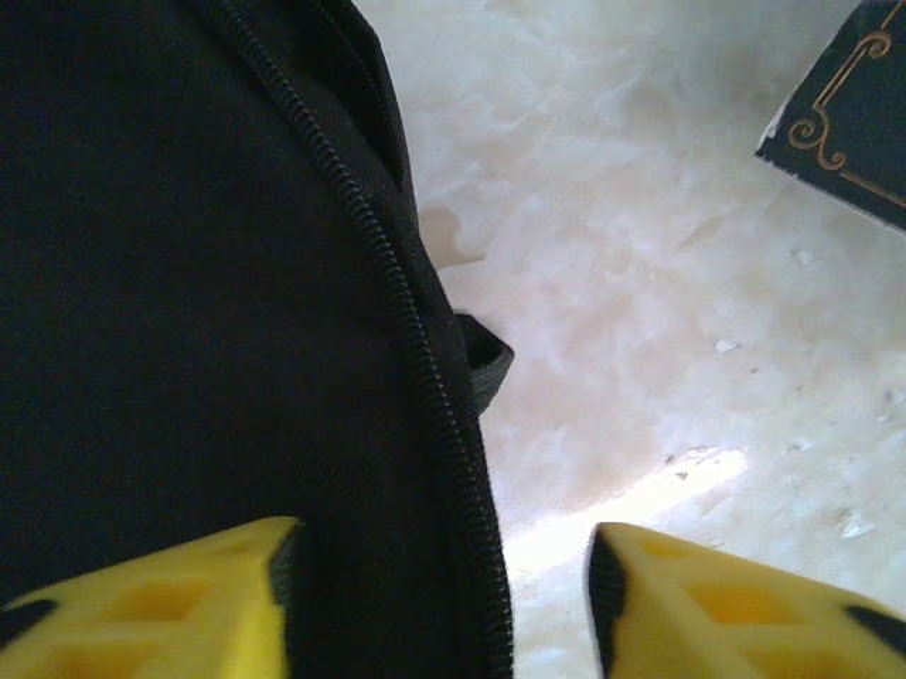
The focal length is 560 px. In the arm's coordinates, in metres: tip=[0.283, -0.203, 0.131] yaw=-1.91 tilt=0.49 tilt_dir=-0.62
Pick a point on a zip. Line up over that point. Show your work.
Zip: at (486, 587)
Spot straight below the gripper: (448, 547)
Offset right in the image ~ 0.005 m
Offset up in the image ~ -0.005 m
Image right, in the arm's axes = (cos(yaw), sin(yaw)) = (cos(-1.91), sin(-1.91)) = (-0.333, -0.943)
Image up, in the arm's axes = (-sin(yaw), cos(yaw)) = (0.943, -0.333)
Move = offset right * image right + offset up * image up = 0.005 * (-0.333, -0.943) + (-0.005) * (0.943, -0.333) = (-0.006, -0.003) m
New position = tip + move = (0.283, -0.203) + (-0.006, -0.003) = (0.277, -0.206) m
Length of the move = sqrt((-0.006)**2 + (-0.003)**2) = 0.007 m
Already lined up (within 0.02 m)? 0.007 < 0.02, so yes
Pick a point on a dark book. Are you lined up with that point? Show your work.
Dark book: at (838, 133)
Spot straight below the gripper: (448, 547)
Offset right in the image ~ 0.113 m
Offset up in the image ~ 0.093 m
Image right, in the arm's axes = (cos(yaw), sin(yaw)) = (cos(-1.91), sin(-1.91)) = (-0.333, -0.943)
Image up, in the arm's axes = (-sin(yaw), cos(yaw)) = (0.943, -0.333)
Move = offset right * image right + offset up * image up = 0.113 * (-0.333, -0.943) + 0.093 * (0.943, -0.333) = (0.050, -0.138) m
New position = tip + move = (0.283, -0.203) + (0.050, -0.138) = (0.333, -0.341) m
Length of the move = sqrt(0.050**2 + (-0.138)**2) = 0.147 m
Lined up (within 0.02 m)? 0.147 >= 0.02, so no
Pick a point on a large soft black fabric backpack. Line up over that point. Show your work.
Large soft black fabric backpack: at (237, 347)
Spot straight below the gripper: (448, 547)
Offset right in the image ~ -0.039 m
Offset up in the image ~ 0.034 m
Image right, in the arm's axes = (cos(yaw), sin(yaw)) = (cos(-1.91), sin(-1.91)) = (-0.333, -0.943)
Image up, in the arm's axes = (-sin(yaw), cos(yaw)) = (0.943, -0.333)
Move = offset right * image right + offset up * image up = -0.039 * (-0.333, -0.943) + 0.034 * (0.943, -0.333) = (0.045, 0.025) m
New position = tip + move = (0.283, -0.203) + (0.045, 0.025) = (0.328, -0.178) m
Length of the move = sqrt(0.045**2 + 0.025**2) = 0.051 m
Already lined up (within 0.02 m)? 0.051 >= 0.02, so no
